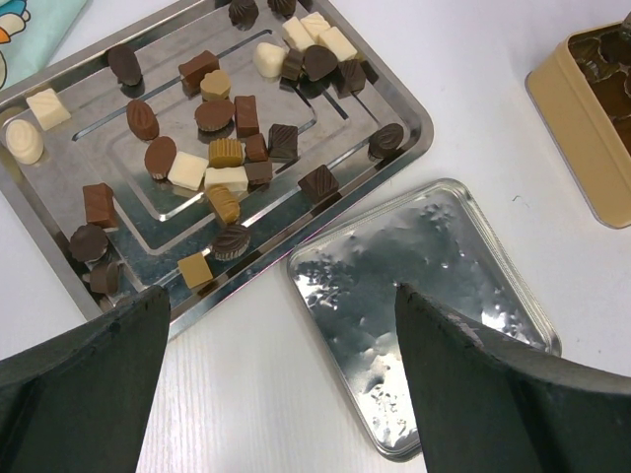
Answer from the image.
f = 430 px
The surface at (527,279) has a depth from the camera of 39.5 centimetres.
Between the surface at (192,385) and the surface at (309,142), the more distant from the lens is the surface at (309,142).
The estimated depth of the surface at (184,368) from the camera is 32.2 centimetres.
